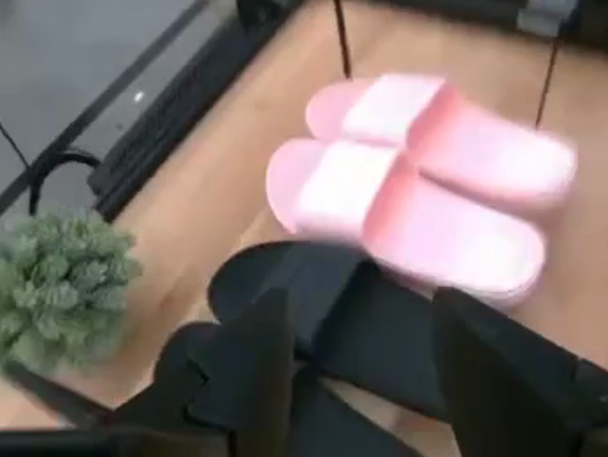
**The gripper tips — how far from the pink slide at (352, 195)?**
The fingertips are 0.333 m from the pink slide at (352, 195).

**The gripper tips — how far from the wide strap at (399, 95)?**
The fingertips are 0.397 m from the wide strap at (399, 95).

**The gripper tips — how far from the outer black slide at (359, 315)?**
The fingertips are 0.310 m from the outer black slide at (359, 315).

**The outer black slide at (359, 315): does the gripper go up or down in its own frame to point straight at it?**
For pointing at the outer black slide at (359, 315), the required vertical shift in the end effector's frame is down.

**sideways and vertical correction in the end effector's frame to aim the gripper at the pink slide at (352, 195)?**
To center the pink slide at (352, 195) on the tool axis, the gripper moves 0.017 m to the right and 0.079 m down.

